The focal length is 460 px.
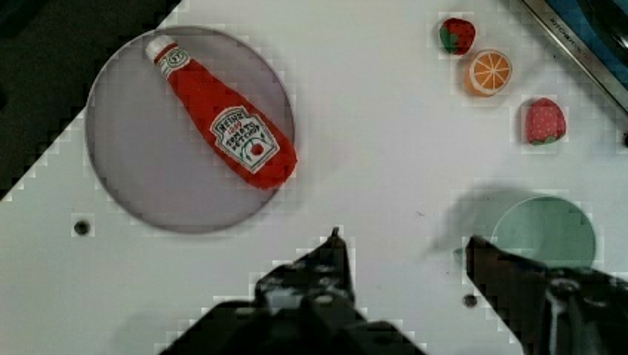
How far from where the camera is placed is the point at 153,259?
551 millimetres

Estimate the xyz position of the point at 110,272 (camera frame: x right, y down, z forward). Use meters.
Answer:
(-0.252, 0.121, 0.549)

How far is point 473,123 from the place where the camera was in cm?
55.8

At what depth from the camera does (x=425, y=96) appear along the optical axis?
21.93 inches

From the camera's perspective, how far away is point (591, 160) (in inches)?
22.04

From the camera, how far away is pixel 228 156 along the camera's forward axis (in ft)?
1.61

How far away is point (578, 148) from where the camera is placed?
560mm

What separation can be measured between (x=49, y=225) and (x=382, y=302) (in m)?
0.41

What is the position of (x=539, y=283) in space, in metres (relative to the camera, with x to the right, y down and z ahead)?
(0.062, 0.032, 0.130)

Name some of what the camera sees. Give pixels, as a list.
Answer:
- pinkish-grey plate (134, 184)
- ketchup bottle (225, 126)

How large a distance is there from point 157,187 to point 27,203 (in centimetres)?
15.8

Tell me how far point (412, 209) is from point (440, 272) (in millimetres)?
84

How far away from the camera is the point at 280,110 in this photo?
0.54 meters

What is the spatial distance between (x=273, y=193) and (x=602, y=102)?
414 mm

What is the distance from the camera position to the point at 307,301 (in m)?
0.11
